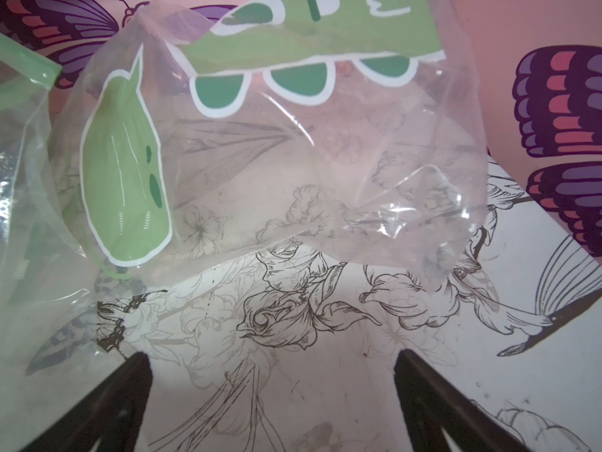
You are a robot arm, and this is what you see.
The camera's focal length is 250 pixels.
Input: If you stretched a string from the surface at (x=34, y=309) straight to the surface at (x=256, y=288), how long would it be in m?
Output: ~0.165 meters.
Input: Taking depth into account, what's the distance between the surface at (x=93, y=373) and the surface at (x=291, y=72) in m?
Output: ~0.197 meters.
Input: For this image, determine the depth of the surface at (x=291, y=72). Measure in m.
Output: ~0.098 meters.
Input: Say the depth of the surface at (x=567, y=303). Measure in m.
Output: ~0.189 meters.
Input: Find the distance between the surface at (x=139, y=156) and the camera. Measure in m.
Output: ~0.117 meters.
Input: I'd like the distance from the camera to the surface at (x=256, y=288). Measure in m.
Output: ~0.184 meters.
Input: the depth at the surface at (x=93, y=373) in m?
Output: ~0.146 meters.
